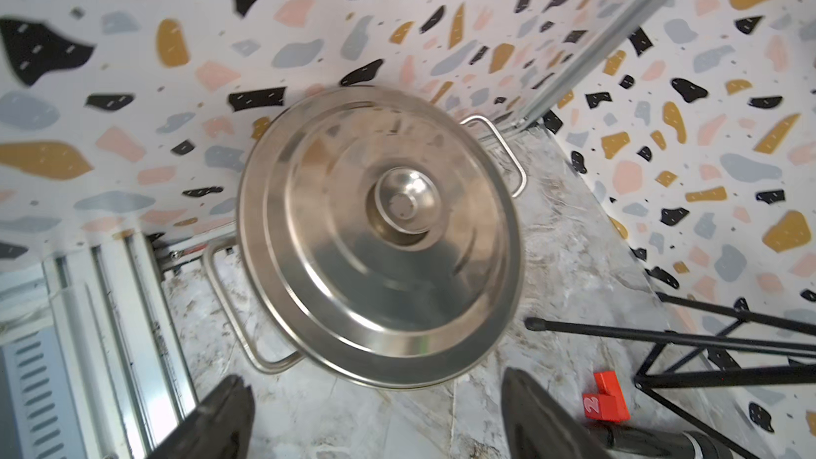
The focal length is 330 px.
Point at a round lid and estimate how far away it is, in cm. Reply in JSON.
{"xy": [370, 261], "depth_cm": 26.1}
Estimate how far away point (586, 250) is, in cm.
58.0
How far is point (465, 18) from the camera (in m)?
0.35
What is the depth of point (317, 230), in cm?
26.2
